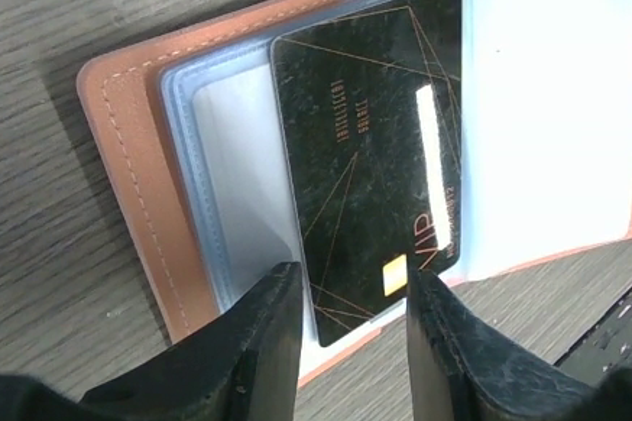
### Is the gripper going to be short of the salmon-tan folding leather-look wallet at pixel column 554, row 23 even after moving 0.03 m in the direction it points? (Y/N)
Y

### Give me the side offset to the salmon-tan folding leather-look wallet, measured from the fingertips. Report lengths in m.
0.055 m to the right to line up with the salmon-tan folding leather-look wallet.

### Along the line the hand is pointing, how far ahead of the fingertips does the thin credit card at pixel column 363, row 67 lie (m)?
About 0.030 m along the axis.

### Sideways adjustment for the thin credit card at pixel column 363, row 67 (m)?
It comes to 0.004 m to the right.

